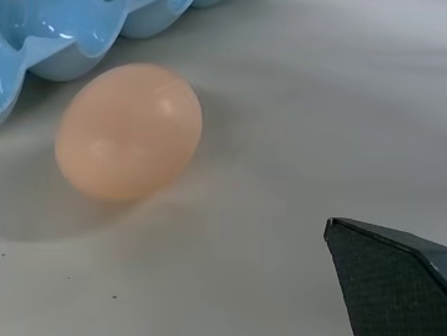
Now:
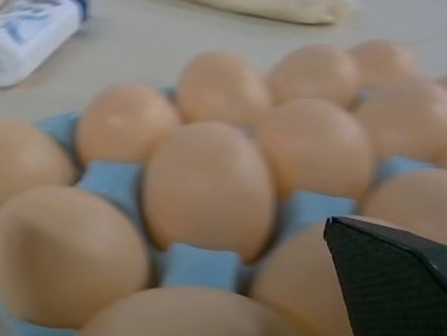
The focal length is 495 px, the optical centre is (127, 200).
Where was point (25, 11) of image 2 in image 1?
out of view
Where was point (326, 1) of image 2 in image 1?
out of view
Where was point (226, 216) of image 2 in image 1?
out of view
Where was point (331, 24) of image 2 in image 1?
out of view
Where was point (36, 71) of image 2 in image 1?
out of view
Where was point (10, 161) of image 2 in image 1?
out of view
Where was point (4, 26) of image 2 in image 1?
out of view
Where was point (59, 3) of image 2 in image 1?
out of view
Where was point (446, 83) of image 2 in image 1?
out of view
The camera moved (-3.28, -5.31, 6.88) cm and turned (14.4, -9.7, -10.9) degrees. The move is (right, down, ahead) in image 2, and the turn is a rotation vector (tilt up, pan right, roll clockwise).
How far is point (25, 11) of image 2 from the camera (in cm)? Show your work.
Match in image 1: out of view, so can't triangulate
Depth by eye ≈ 30.7 cm
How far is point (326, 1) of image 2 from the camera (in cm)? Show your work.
Match in image 1: out of view, so can't triangulate
Depth by eye ≈ 42.0 cm
